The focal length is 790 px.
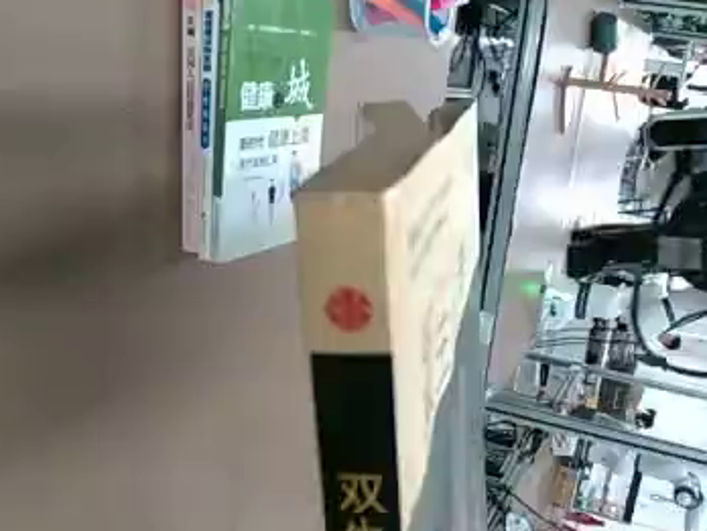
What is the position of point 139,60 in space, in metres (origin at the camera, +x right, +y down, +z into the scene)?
(-0.164, -0.158, 0.648)

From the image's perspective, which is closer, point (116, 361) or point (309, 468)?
point (116, 361)

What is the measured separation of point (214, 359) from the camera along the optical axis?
0.826m

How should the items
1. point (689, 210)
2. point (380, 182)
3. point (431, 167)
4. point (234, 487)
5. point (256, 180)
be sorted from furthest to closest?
1. point (234, 487)
2. point (256, 180)
3. point (689, 210)
4. point (431, 167)
5. point (380, 182)

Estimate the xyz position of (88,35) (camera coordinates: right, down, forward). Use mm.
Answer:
(-186, -162, 596)

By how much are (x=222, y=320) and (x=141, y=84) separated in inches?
10.38

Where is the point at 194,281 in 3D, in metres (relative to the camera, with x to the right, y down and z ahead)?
(-0.149, 0.017, 0.769)

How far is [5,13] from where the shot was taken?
0.531 meters

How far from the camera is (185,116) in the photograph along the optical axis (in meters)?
0.705

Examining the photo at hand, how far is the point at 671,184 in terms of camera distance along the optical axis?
566 mm

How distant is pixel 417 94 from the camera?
1206mm

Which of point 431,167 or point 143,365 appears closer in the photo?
point 431,167

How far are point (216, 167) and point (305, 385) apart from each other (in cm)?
41.6

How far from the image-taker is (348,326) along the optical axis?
3.78 inches

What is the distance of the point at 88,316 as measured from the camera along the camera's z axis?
0.645m

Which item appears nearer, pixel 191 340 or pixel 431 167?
pixel 431 167

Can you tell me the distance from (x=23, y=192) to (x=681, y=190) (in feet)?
1.518

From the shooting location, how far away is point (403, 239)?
101mm

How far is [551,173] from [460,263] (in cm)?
221.7

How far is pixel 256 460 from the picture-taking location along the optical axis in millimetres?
952

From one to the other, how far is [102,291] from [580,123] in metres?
2.124

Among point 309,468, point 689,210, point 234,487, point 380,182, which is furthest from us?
point 309,468

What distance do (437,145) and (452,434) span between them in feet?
0.200
